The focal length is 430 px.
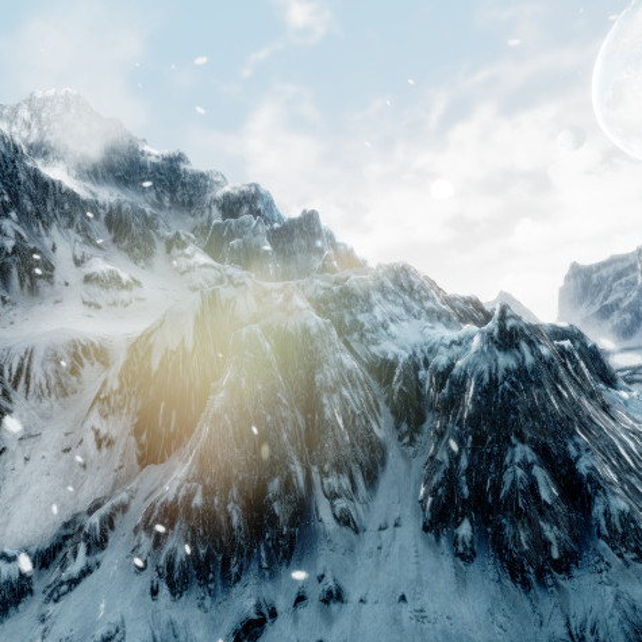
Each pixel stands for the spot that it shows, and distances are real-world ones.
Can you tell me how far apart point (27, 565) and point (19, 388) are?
354 centimetres

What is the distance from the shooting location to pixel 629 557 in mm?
4187

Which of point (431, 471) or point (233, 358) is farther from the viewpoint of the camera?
point (233, 358)

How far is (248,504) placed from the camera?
223 inches

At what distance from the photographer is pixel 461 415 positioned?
5735 millimetres

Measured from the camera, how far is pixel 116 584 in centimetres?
523

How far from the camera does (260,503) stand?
567cm

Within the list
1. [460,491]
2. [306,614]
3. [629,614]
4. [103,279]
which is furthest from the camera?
[103,279]

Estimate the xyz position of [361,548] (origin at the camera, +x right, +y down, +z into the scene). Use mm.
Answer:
(462, 2557, 5221)

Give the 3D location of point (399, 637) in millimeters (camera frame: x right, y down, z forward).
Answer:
(709, 2833, 4226)

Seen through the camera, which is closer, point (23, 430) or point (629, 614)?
point (629, 614)

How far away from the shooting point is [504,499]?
4.79m

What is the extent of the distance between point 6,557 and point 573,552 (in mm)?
6433

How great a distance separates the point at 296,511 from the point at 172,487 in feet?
5.74

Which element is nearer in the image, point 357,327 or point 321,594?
point 321,594

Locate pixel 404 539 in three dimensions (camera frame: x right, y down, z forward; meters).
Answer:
(0.93, 2.40, 5.08)

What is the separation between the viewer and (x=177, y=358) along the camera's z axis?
7329 mm

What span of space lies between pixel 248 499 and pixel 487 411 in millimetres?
3178

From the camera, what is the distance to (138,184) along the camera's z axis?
104 ft

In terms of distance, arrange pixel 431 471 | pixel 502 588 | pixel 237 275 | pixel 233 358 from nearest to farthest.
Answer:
1. pixel 502 588
2. pixel 431 471
3. pixel 233 358
4. pixel 237 275

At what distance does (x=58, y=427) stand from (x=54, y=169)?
84.6 feet

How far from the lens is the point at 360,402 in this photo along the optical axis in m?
6.65

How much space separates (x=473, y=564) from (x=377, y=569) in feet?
3.28
